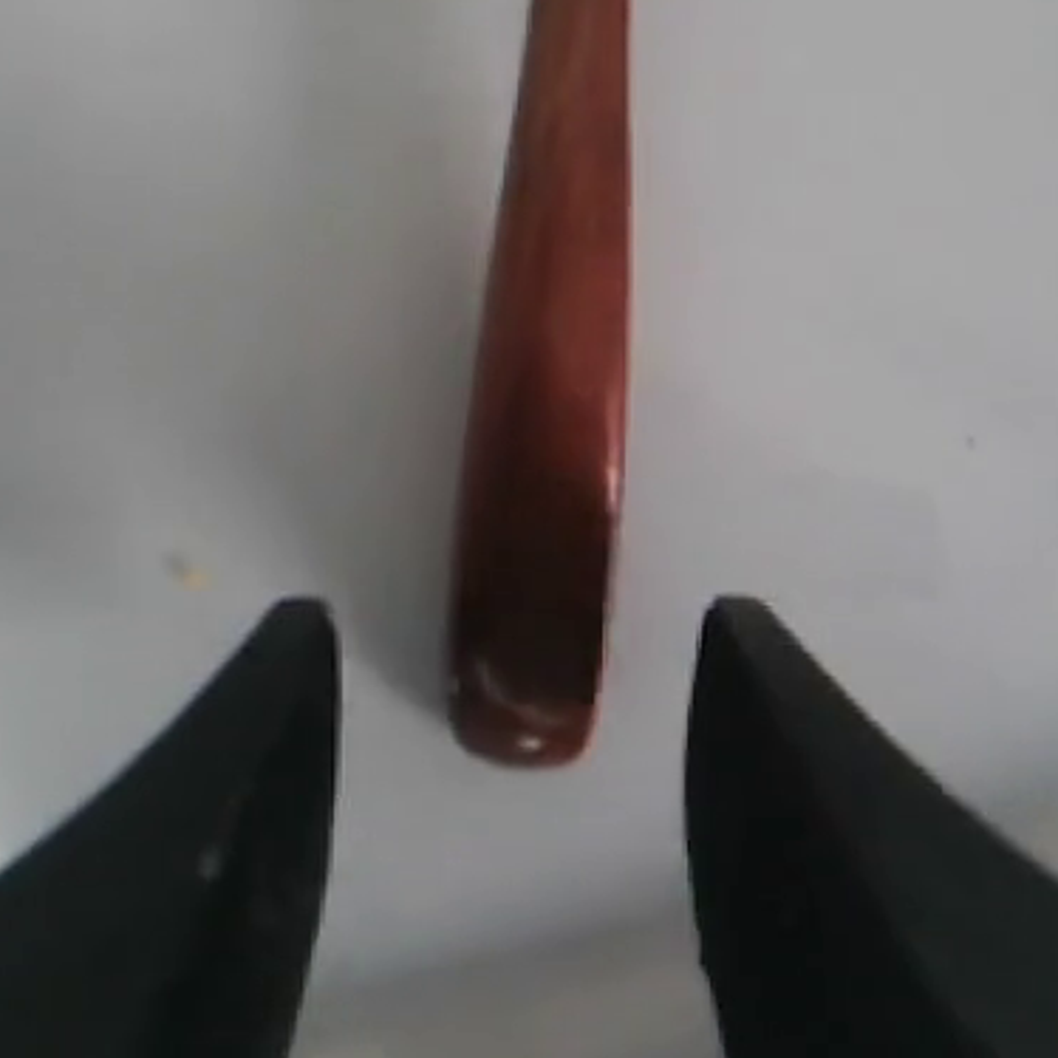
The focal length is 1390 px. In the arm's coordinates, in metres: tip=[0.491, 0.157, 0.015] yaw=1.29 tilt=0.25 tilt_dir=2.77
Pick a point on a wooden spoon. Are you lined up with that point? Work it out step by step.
Wooden spoon: pixel (561, 360)
Where the gripper would land: (519, 677)
Gap right in the picture ≈ 0.003 m
Gap up in the picture ≈ 0.029 m
Picture right, in the arm's axes = (cos(yaw), sin(yaw)) = (cos(1.29), sin(1.29)) = (0.277, 0.961)
Picture up, in the arm's axes = (-sin(yaw), cos(yaw)) = (-0.961, 0.277)
Move = gap right × picture right + gap up × picture up = 0.003 × (0.277, 0.961) + 0.029 × (-0.961, 0.277) = (-0.027, 0.011) m
New position = tip + move = (0.491, 0.157) + (-0.027, 0.011) = (0.464, 0.168) m
Distance to move = √((-0.027)² + 0.011²) = 0.029 m
Lined up (within 0.02 m)? 0.029 ≥ 0.02, so no
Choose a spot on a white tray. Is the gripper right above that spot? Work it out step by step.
White tray: pixel (1045, 134)
Where the gripper would land: (519, 677)
Gap right in the picture ≈ 0.051 m
Gap up in the picture ≈ 0.050 m
Picture right, in the arm's axes = (cos(yaw), sin(yaw)) = (cos(1.29), sin(1.29)) = (0.277, 0.961)
Picture up, in the arm's axes = (-sin(yaw), cos(yaw)) = (-0.961, 0.277)
Move = gap right × picture right + gap up × picture up = 0.051 × (0.277, 0.961) + 0.050 × (-0.961, 0.277) = (-0.034, 0.063) m
New position = tip + move = (0.491, 0.157) + (-0.034, 0.063) = (0.457, 0.220) m
Distance to move = √((-0.034)² + 0.063²) = 0.072 m
Lined up (within 0.02 m)? 0.072 ≥ 0.02, so no
